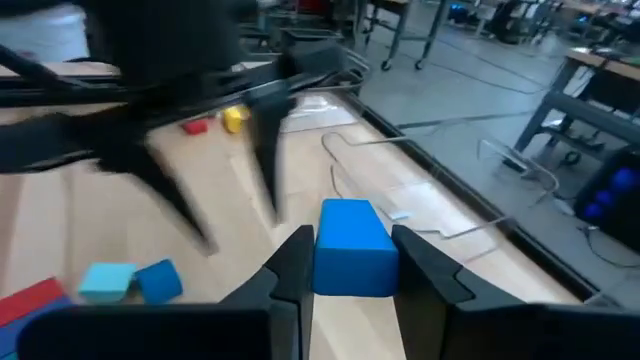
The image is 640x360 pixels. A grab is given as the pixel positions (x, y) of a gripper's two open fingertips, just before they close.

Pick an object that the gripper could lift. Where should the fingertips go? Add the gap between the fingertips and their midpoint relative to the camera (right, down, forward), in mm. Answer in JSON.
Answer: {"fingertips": [[130, 313], [141, 262]], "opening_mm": 54, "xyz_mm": [-170, 94, 293]}

